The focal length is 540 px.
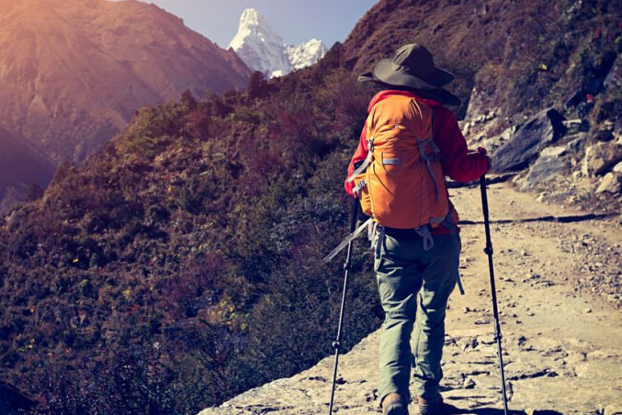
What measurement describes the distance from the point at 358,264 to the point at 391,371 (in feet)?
13.5

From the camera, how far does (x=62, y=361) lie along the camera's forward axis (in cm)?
830

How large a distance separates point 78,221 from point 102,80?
62.0 metres

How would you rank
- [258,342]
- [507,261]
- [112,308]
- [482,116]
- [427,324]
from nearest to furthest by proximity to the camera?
[427,324], [258,342], [507,261], [112,308], [482,116]

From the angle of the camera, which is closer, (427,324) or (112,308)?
(427,324)

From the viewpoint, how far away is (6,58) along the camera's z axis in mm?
69148

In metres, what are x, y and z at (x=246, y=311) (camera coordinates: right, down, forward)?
(-0.94, 1.50, 7.74)

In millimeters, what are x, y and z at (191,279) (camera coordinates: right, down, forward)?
(-2164, 1299, 9571)

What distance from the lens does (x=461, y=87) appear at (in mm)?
17677

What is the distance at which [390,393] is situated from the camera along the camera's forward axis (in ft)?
10.9

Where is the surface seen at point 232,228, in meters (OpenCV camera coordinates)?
(-1.61, 0.42, 10.90)

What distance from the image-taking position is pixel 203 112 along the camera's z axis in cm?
1738

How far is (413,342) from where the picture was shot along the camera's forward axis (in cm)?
372

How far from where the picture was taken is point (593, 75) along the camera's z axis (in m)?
12.5

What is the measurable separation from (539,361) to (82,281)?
31.6ft

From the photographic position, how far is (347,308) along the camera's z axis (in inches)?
242

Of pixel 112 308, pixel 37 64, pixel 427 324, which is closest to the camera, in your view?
pixel 427 324

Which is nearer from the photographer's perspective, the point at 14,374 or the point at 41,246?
the point at 14,374

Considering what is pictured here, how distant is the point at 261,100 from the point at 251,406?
14740 millimetres

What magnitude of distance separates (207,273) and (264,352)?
4325 mm

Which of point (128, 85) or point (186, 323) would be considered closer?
point (186, 323)

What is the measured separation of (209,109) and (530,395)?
15097mm

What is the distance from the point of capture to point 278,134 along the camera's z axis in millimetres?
13866
